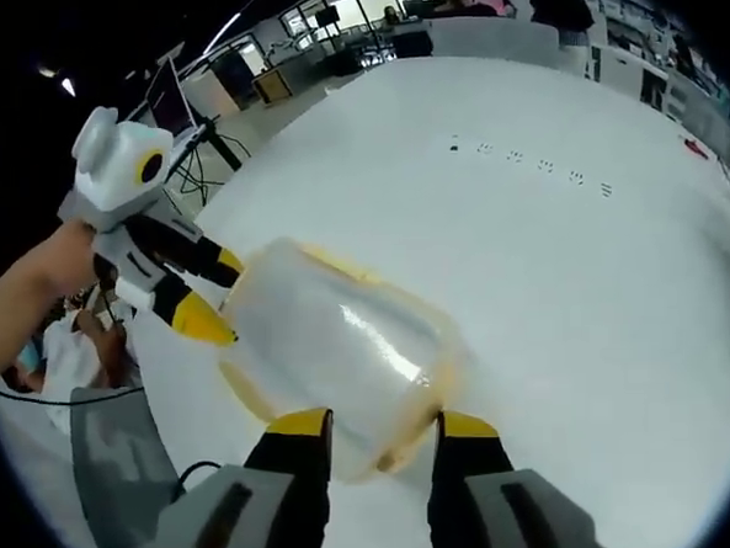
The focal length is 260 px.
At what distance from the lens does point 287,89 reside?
3.391m

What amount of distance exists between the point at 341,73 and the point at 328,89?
2.708 feet

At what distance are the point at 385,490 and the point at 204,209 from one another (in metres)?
0.625

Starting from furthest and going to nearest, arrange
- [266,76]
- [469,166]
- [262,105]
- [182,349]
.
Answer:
[262,105]
[266,76]
[182,349]
[469,166]

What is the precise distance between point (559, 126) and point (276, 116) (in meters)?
3.755

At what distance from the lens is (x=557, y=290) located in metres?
0.175

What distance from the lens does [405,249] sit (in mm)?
252

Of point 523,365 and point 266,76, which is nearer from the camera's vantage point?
point 523,365

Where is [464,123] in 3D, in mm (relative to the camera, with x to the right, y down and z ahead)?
(153, -239, 337)

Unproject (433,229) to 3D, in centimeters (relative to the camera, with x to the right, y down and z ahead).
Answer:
(6.9, -4.5, 25.2)

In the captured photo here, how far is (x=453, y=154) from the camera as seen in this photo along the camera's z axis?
0.304 metres

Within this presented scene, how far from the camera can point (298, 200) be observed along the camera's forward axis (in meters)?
0.366

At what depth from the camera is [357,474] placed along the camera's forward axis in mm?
156

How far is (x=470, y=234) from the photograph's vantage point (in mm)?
233

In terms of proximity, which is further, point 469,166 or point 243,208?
point 243,208

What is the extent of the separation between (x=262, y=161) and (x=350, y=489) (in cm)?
60.1

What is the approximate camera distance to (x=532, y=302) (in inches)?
7.07

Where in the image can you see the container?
[331,345]
